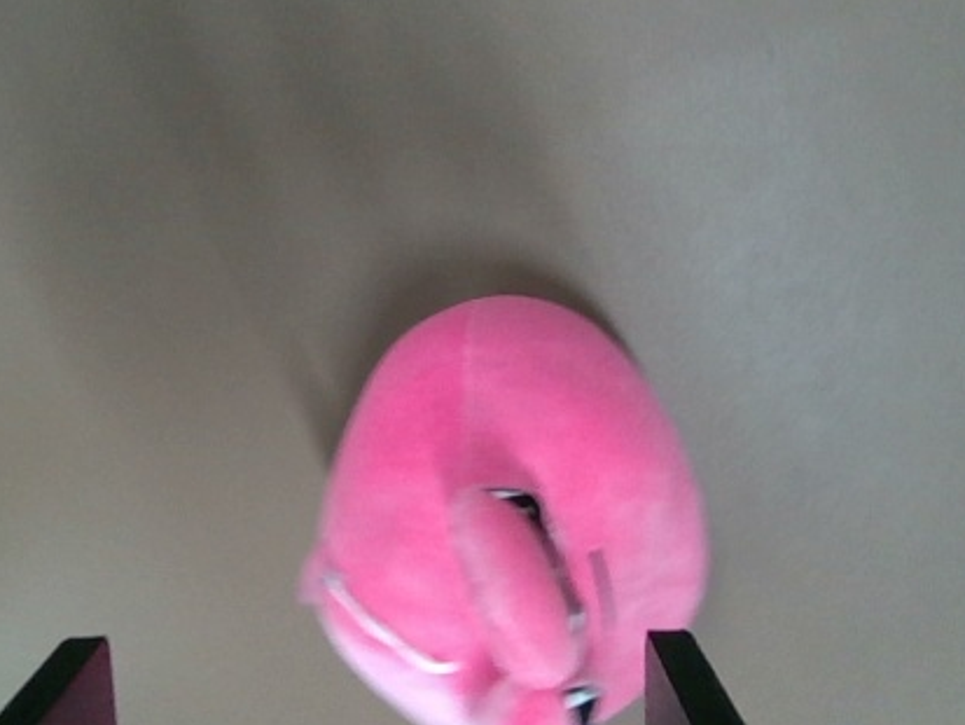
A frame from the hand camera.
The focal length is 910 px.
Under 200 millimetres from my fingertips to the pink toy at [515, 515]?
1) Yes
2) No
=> 1
